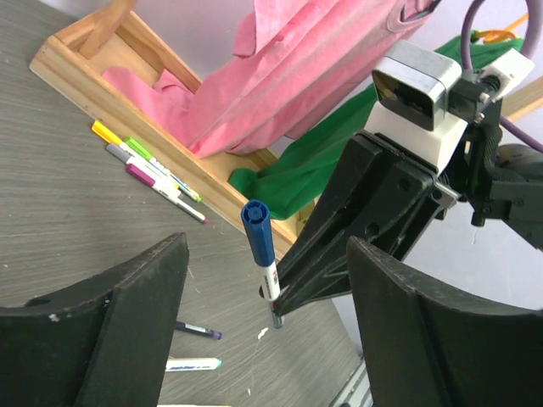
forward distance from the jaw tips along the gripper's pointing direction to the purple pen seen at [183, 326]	2 in
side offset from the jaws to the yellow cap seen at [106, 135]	left by 9 in
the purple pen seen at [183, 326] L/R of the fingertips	left
